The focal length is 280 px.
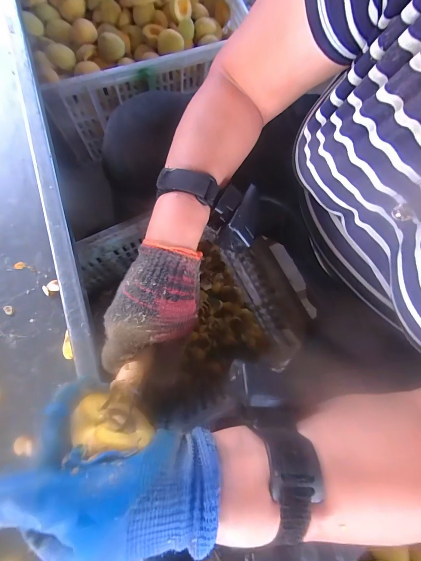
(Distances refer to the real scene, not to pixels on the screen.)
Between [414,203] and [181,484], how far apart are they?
25.1 centimetres

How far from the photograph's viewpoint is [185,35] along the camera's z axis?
0.59 m

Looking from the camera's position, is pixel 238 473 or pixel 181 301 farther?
pixel 181 301

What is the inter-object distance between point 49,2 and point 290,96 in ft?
2.25

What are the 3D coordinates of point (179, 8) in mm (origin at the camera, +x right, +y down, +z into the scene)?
(-74, -629, 586)

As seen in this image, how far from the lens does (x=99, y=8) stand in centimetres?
58.7

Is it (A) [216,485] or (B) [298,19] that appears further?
(B) [298,19]

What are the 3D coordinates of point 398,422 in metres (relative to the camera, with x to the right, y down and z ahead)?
(0.140, 0.105, 0.240)

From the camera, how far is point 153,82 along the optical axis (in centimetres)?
60.8

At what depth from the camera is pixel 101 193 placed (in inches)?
35.68

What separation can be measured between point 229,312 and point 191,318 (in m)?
0.46

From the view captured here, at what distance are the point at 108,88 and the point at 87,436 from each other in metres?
0.68

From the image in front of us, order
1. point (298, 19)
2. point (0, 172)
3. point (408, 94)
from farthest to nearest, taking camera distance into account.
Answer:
point (0, 172), point (298, 19), point (408, 94)

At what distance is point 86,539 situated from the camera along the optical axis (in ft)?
0.51

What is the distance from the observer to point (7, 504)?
0.16 meters

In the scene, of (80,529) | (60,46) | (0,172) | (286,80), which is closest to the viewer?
(80,529)

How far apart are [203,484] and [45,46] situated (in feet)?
2.67

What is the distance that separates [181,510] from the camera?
17.2 centimetres

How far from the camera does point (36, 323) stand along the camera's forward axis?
1.051 ft

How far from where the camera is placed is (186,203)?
24.4 cm

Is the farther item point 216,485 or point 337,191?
point 337,191

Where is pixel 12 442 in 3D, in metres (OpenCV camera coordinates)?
(-0.211, 0.167, 0.299)

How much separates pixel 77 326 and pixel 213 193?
0.18 m
